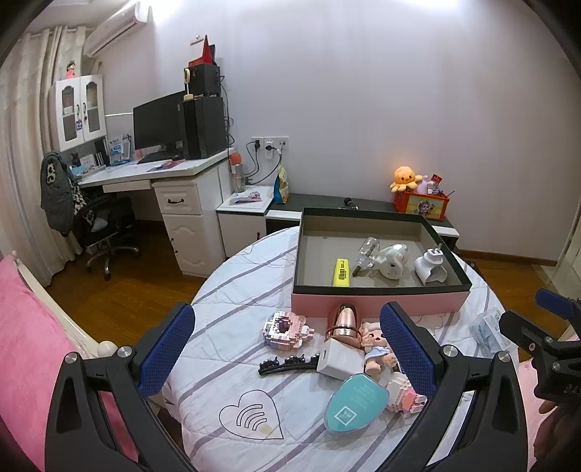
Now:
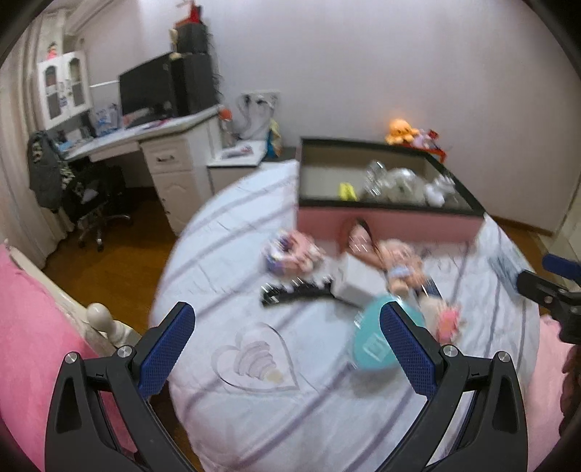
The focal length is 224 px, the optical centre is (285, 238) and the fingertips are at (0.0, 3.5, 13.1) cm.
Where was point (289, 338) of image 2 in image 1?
[279, 403]
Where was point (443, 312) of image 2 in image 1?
[407, 388]
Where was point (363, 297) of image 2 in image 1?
[341, 374]
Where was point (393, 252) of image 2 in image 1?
[373, 334]
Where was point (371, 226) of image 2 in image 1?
[358, 308]
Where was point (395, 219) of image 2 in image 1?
[380, 300]
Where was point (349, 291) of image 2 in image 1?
[329, 370]
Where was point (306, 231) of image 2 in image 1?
[299, 312]
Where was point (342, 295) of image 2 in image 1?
[323, 372]
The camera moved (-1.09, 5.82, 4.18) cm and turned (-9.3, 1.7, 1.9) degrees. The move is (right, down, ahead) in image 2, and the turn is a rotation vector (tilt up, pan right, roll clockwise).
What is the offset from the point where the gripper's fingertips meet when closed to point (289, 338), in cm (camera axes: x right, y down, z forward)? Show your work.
In image 1: (279, 403)
Lens distortion: too large to triangulate
Depth ≈ 18.0 cm
Right of the camera ≈ 0.4 cm
Down from the camera ≈ 8.6 cm
Offset = (right, down, depth) - fingertips = (0.4, 8.6, 18.0) - (0.0, 3.5, 13.1) = (0.4, 5.1, 4.9) cm
Between the fingers? no
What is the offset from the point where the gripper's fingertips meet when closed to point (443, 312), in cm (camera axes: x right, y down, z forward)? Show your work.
In image 1: (407, 388)
Lens distortion: too large to triangulate
Depth ≈ 15.0 cm
Right of the camera ≈ 13.6 cm
Down from the camera ≈ 6.3 cm
Offset = (right, down, depth) - fingertips = (13.6, 6.3, 15.0) - (0.0, 3.5, 13.1) = (13.6, 2.8, 1.9) cm
Between the fingers? no
